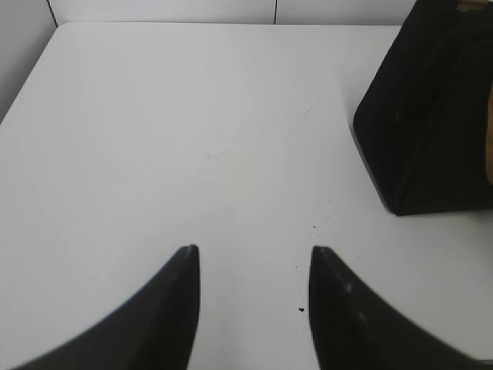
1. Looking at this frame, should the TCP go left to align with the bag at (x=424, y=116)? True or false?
false
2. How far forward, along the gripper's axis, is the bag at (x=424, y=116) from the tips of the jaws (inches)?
about 9.3 inches
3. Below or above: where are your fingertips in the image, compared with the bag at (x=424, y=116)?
below
